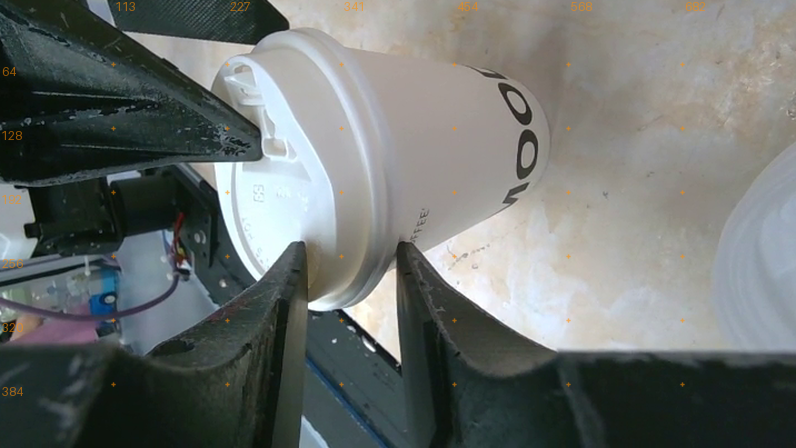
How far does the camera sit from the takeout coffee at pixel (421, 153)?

137 mm

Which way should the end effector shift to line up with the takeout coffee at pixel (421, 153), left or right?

Right

